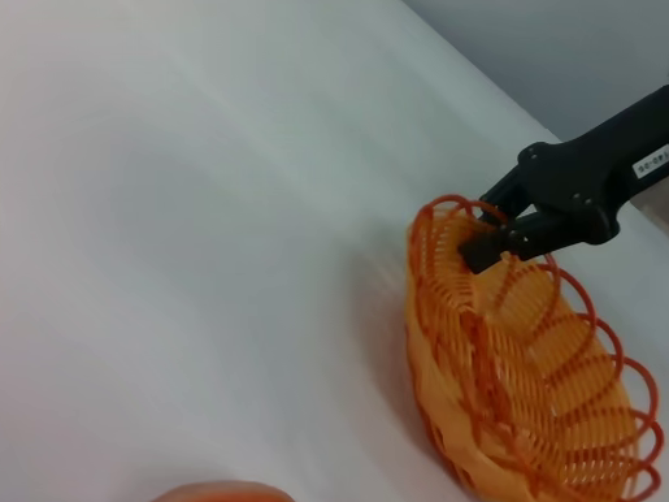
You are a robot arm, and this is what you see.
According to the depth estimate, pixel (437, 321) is thirty-five centimetres from the camera.
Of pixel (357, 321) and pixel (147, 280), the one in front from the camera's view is pixel (147, 280).
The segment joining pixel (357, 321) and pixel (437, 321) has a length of five centimetres.
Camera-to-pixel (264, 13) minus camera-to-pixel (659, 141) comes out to twenty-two centimetres.
